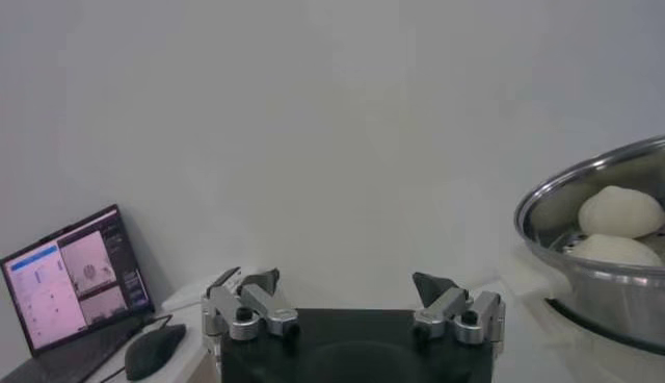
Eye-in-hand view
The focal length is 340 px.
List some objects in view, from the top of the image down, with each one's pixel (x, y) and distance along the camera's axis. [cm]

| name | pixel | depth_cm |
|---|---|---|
| white steamed bun | [615, 210] | 37.9 |
| white steamed bun | [600, 247] | 31.6 |
| black laptop | [79, 292] | 76.5 |
| metal steamer pot | [624, 303] | 25.3 |
| black computer mouse | [148, 354] | 47.1 |

